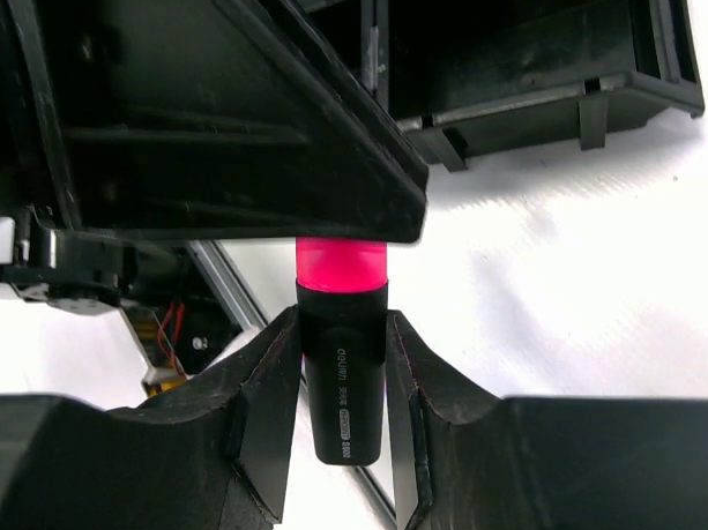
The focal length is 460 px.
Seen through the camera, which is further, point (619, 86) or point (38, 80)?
point (619, 86)

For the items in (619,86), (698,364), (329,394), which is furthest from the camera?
(698,364)

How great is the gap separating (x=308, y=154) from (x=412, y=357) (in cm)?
5.1

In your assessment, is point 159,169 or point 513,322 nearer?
point 159,169

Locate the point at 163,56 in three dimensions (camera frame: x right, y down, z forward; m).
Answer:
(-0.039, -0.043, 0.093)

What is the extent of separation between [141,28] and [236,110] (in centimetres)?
2.4

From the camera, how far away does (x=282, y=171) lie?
0.341 feet

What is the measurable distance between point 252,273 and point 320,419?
0.28 m

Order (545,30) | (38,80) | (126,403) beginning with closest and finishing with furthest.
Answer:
(38,80)
(545,30)
(126,403)

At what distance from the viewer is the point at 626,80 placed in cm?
22.1

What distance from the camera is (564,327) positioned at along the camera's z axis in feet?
0.93

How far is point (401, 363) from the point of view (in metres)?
0.10

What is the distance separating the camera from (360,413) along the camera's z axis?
0.14 m

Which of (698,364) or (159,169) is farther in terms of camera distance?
(698,364)

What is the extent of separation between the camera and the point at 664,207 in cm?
26.9

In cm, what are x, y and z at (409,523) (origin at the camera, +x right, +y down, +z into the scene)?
(0.9, 4.3, 7.4)

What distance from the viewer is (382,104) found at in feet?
0.93

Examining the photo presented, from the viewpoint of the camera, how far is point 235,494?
0.07m

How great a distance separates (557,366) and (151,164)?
0.26m

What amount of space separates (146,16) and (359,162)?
0.05 metres

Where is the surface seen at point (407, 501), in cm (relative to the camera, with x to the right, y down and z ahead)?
(0.7, 3.3, 6.3)

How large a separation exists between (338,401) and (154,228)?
2.99 inches

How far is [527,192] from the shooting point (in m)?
0.31
